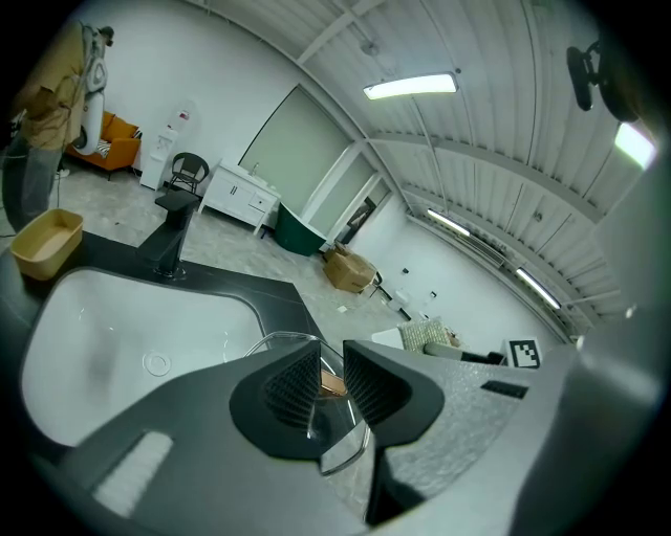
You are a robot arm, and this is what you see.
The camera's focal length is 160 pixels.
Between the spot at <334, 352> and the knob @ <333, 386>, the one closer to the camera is the knob @ <333, 386>.
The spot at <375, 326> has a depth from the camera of 2.67 m.
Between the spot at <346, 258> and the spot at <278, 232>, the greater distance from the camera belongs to the spot at <346, 258>.
